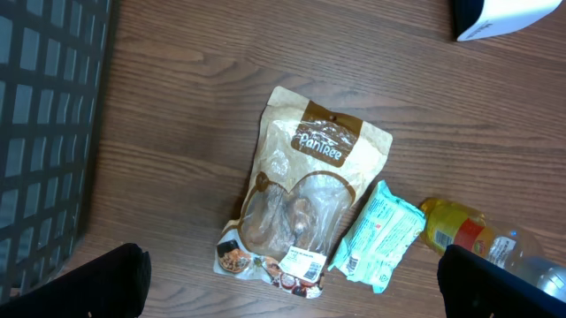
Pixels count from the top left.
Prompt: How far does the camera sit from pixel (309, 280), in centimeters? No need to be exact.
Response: approx. 33 cm

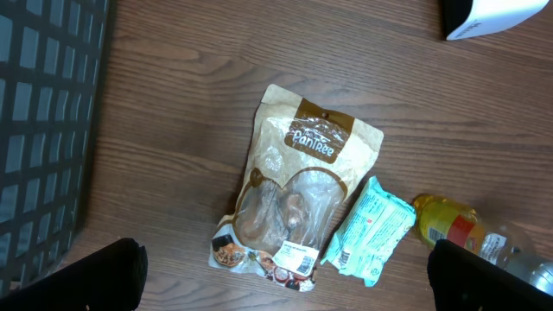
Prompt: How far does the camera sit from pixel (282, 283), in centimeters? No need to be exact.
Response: approx. 34 cm

